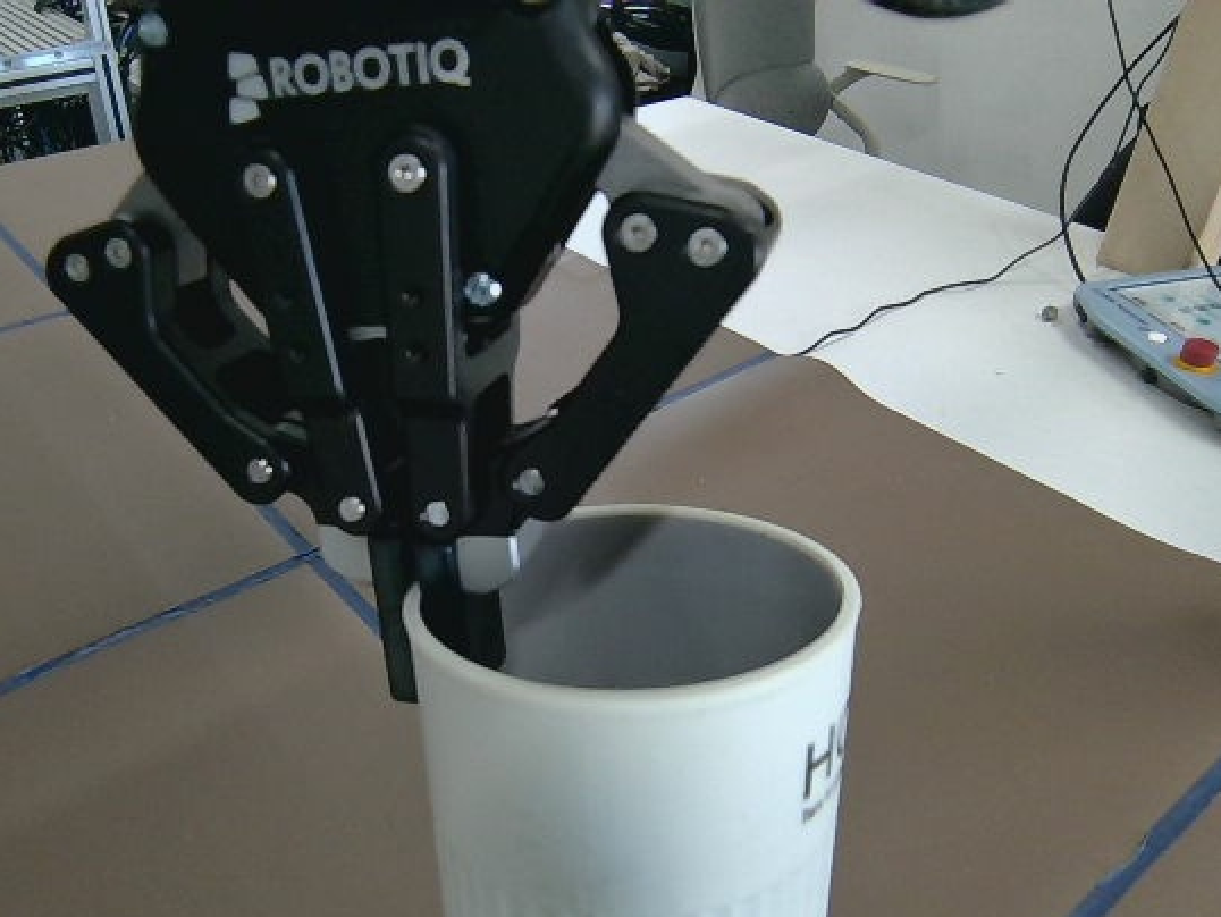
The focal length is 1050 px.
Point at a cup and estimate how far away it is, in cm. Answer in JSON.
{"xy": [634, 781], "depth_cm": 17.5}
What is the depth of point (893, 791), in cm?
47.6
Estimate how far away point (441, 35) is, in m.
0.158
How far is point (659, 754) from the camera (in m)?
0.172
